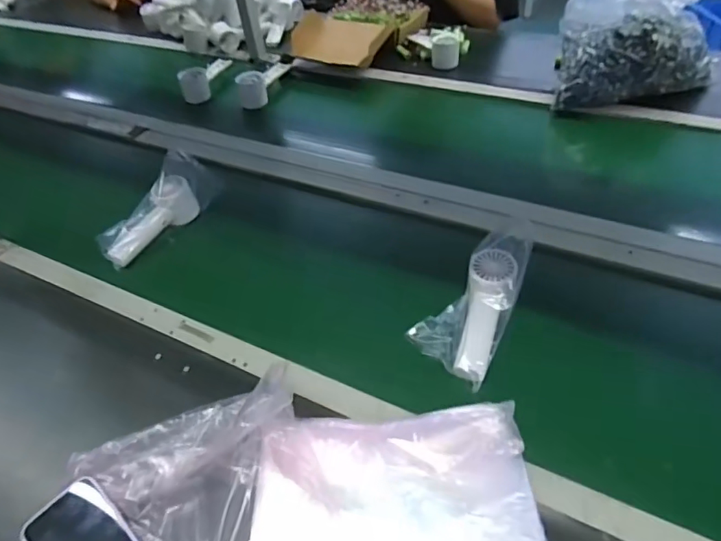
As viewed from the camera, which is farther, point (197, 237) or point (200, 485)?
point (197, 237)

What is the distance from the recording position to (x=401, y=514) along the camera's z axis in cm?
44.6

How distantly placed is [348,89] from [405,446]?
3.078ft

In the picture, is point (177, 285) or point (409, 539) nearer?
point (409, 539)

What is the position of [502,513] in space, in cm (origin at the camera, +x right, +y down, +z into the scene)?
(12.1, 20.7, 44.9)

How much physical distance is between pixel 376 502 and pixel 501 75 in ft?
4.070

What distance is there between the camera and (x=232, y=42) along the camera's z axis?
4.143 feet

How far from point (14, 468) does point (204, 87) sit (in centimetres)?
80.8

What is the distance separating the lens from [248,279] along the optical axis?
0.962m

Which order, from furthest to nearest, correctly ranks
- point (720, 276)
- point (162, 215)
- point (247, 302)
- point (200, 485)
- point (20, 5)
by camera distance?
point (20, 5), point (247, 302), point (162, 215), point (720, 276), point (200, 485)

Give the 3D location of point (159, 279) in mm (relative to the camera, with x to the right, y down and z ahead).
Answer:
(-321, 14, 842)

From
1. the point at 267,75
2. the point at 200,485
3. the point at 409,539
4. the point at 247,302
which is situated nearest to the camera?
the point at 409,539

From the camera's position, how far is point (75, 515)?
0.498 meters

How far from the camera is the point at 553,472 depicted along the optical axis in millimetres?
496

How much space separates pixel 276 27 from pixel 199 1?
0.618ft

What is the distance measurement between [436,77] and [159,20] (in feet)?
2.514

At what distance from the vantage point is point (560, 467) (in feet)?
1.645

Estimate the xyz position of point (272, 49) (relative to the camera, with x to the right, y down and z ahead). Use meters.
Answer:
(-0.211, -0.525, 1.253)

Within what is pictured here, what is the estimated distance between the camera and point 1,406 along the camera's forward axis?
2.052 feet

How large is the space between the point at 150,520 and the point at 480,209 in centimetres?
57.7

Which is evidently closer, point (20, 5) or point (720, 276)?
point (720, 276)

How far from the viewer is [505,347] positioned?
0.561m

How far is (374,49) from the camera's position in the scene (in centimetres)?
109.2
